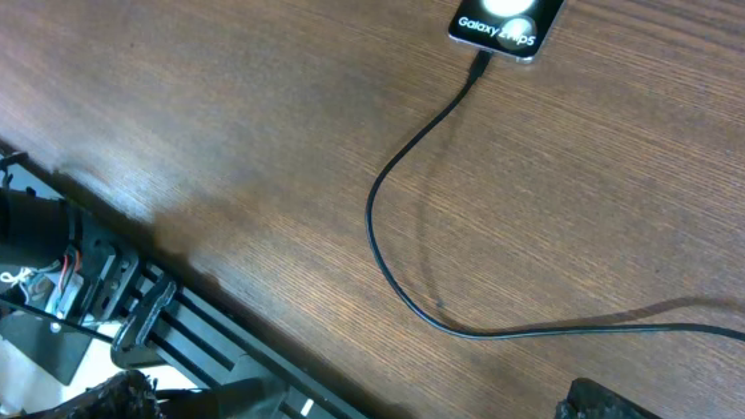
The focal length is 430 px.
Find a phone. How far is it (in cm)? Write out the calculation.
Pixel: (504, 25)
Endpoints: (448, 31), (548, 31)
Size in pixels = 548 − 448 = 100 px
Real size ≈ 7.3 cm
Depth = focal length × real size / size in pixels = 430 × 7.3 / 100 = 31.4 cm
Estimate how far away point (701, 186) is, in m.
0.271
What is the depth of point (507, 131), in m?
0.314
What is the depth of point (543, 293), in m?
0.290
